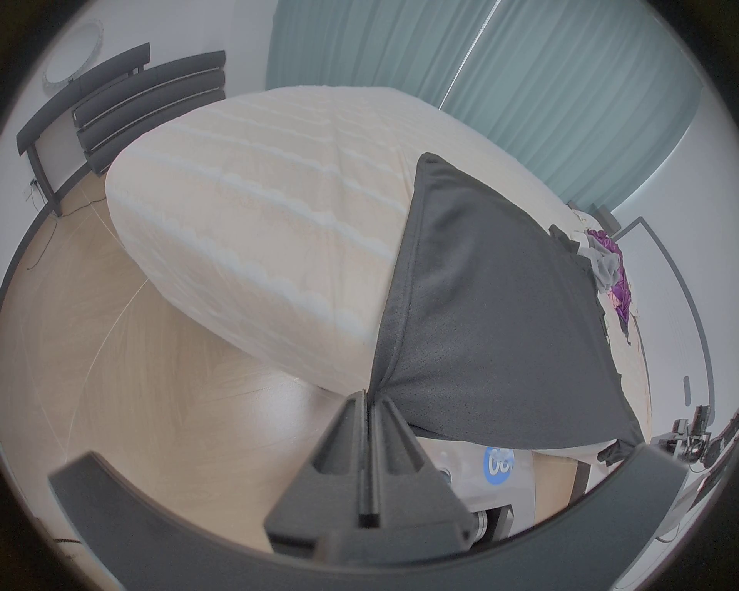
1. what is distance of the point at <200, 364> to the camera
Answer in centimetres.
~41.4 centimetres
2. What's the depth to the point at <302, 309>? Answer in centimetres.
~15.4 centimetres
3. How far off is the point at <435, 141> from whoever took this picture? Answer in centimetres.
~41.4 centimetres
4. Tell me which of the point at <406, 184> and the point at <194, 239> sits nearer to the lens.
the point at <194, 239>
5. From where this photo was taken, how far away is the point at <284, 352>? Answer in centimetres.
~23.3 centimetres
